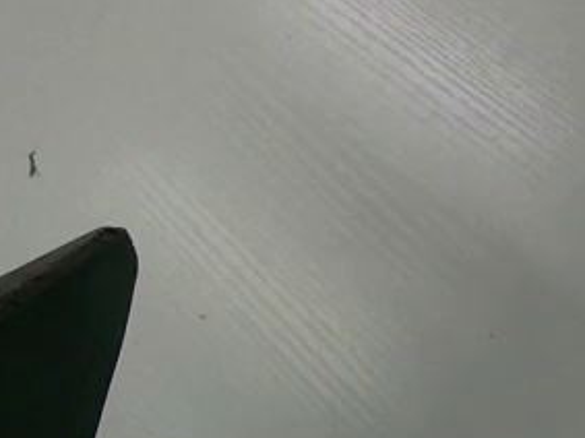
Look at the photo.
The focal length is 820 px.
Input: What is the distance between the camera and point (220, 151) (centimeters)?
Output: 35.8
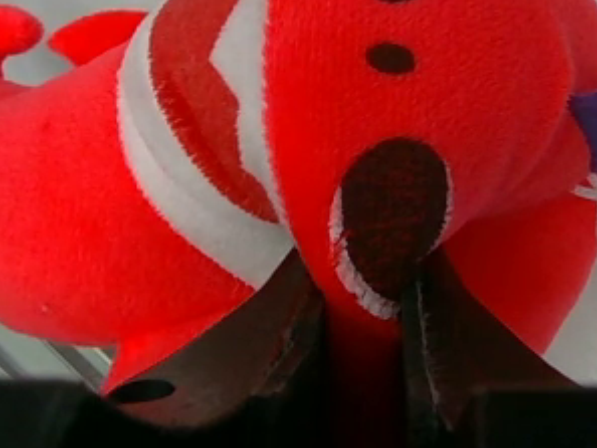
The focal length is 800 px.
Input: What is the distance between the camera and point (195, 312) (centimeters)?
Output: 16.3
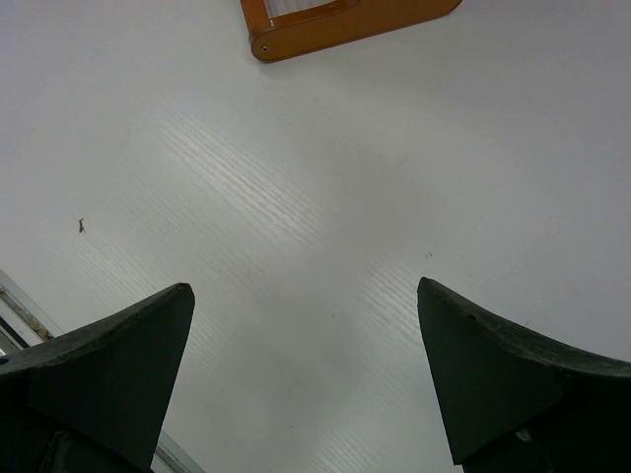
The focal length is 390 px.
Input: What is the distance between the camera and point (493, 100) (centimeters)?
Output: 33.4
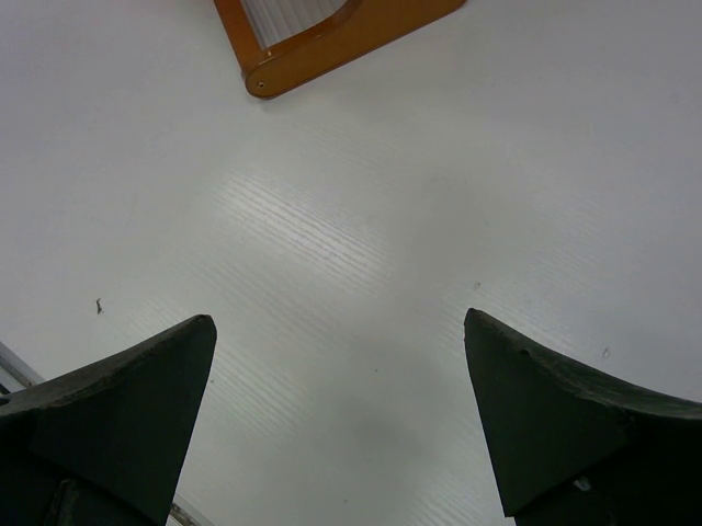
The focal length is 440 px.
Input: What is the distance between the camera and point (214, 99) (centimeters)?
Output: 35.9
